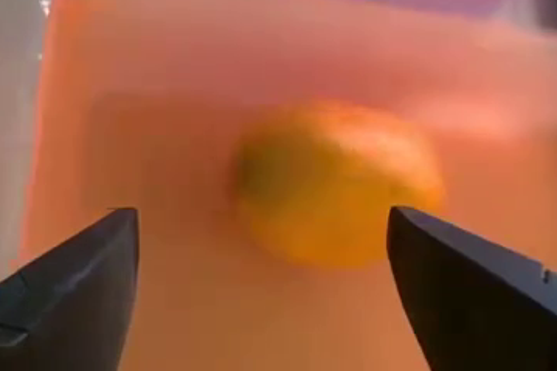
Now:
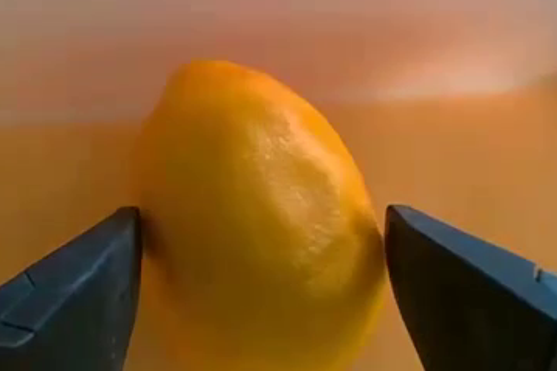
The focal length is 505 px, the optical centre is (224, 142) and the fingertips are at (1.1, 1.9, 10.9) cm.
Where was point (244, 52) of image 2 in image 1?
[320, 72]
